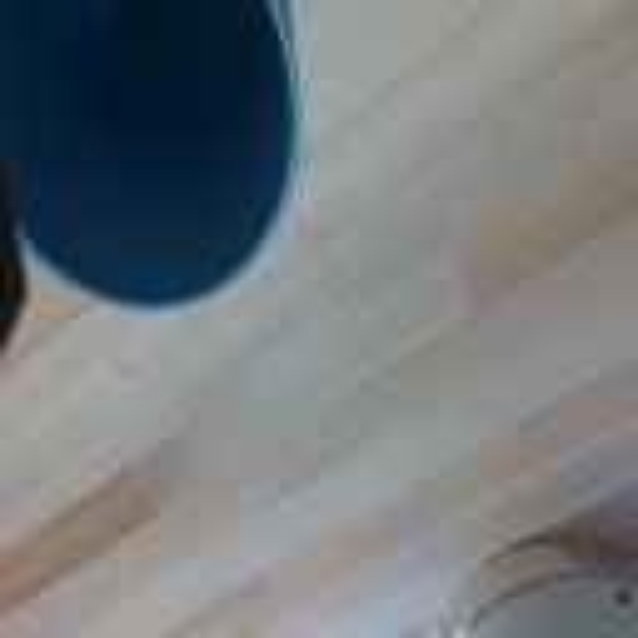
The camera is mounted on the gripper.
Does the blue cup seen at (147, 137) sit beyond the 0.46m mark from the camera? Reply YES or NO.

NO

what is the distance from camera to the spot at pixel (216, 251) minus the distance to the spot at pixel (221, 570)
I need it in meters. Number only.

-0.222

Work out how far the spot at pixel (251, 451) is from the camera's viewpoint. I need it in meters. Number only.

0.347

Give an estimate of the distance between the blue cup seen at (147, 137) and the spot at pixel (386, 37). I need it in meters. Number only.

0.097

